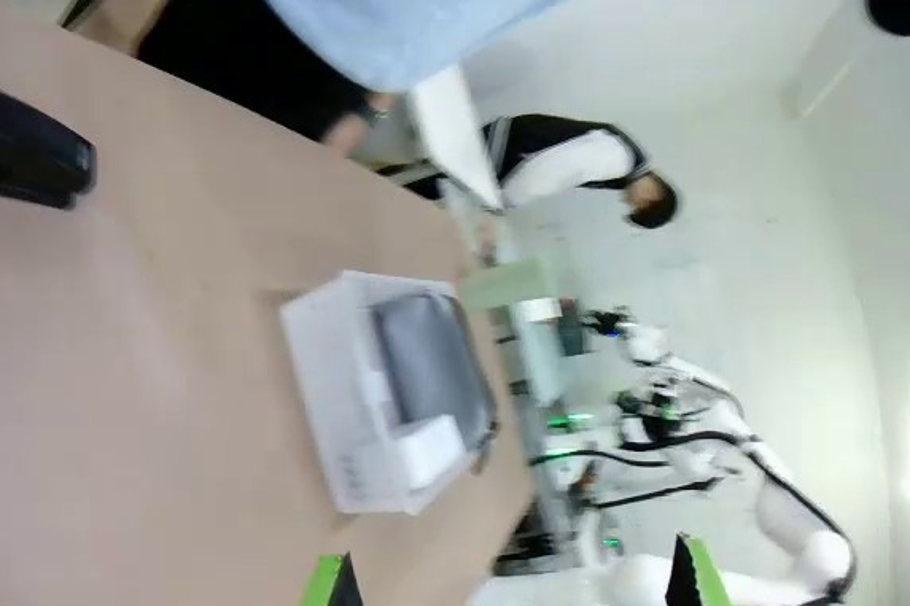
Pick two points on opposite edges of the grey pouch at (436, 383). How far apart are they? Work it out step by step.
Physical span ≈ 10.4 cm
Edge pixels: (395, 395), (481, 371)
Apparent span = √((481 - 395)² + (395 - 371)²) = 89 px
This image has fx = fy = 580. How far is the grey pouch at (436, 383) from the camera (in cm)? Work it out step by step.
Depth = focal length × physical span / apparent span = 580 × 10.4 / 89 = 67.8 cm
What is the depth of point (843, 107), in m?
2.171
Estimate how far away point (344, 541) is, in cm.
50.2
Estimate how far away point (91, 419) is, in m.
0.280
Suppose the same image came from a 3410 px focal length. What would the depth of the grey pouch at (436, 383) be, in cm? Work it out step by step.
Depth = focal length × physical span / apparent span = 3410 × 10.4 / 89 = 398.5 cm
